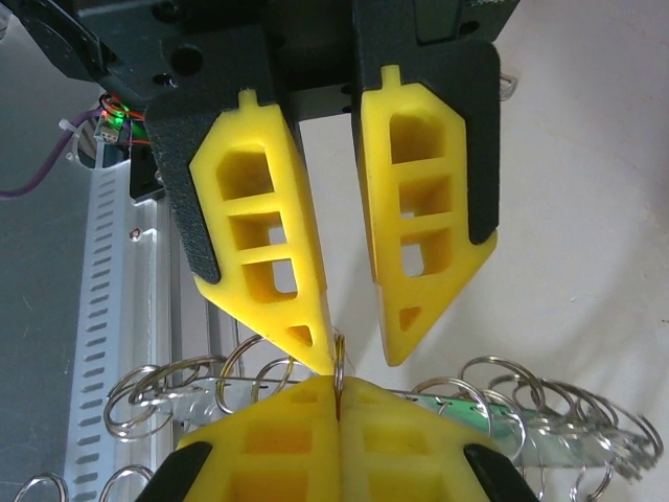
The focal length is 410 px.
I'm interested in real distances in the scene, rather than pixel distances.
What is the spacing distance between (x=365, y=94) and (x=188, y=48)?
36 mm

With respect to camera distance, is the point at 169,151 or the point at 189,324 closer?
the point at 169,151

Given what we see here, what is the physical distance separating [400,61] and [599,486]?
200mm

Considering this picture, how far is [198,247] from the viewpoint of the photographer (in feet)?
0.28

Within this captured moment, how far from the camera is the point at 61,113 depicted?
0.42 m

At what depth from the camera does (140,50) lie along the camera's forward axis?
0.08 meters

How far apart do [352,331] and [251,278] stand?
6.27 inches

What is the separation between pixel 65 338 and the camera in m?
0.30

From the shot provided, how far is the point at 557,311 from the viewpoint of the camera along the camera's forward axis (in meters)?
0.21

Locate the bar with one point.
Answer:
(507, 424)

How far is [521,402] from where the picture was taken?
200 millimetres

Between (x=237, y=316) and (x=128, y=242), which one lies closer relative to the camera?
(x=237, y=316)

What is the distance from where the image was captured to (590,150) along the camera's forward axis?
0.786ft

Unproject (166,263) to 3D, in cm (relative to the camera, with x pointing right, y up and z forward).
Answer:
(-12.3, -0.9, 30.3)

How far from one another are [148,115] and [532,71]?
27.3 cm

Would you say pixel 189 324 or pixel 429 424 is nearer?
pixel 429 424

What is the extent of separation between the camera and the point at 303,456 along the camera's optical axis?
6.0 cm

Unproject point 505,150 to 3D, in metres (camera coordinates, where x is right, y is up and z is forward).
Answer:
(0.108, 0.063, 0.256)
